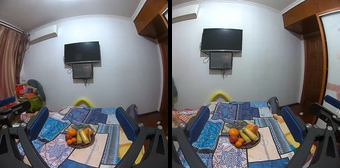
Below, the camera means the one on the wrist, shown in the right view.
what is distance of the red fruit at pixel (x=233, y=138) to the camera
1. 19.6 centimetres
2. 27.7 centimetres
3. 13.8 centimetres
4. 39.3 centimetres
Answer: 4. 39.3 centimetres
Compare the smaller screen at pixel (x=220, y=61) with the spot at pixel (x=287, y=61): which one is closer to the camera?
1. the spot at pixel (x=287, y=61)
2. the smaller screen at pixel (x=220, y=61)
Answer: 2. the smaller screen at pixel (x=220, y=61)
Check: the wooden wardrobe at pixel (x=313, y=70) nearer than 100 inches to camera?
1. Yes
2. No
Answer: 1. Yes
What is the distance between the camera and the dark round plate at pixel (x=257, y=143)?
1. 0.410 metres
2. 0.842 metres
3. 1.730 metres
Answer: 1. 0.410 metres
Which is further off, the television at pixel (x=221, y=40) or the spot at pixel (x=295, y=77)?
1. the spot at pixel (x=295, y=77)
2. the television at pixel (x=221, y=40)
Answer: 1. the spot at pixel (x=295, y=77)
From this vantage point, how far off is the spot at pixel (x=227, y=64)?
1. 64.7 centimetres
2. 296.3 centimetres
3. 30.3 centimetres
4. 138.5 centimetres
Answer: 4. 138.5 centimetres
